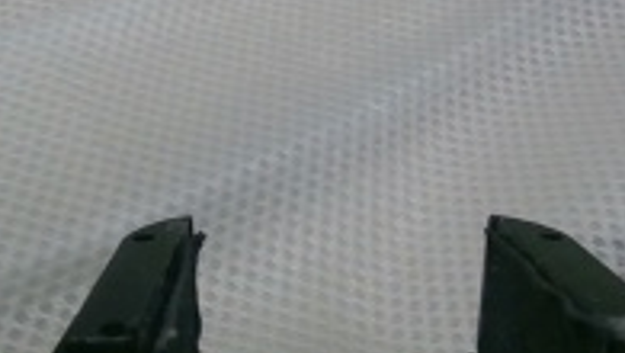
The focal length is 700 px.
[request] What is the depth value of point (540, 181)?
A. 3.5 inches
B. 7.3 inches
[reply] B.
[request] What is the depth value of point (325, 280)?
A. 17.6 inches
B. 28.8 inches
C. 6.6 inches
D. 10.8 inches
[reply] C.
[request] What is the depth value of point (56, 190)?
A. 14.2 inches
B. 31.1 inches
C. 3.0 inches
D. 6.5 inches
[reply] D.
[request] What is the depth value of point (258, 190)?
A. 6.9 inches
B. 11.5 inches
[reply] A.
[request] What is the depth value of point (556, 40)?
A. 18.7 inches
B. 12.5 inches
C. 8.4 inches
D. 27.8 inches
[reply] C.
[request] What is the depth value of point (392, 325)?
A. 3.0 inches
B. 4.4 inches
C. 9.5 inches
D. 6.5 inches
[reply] D.
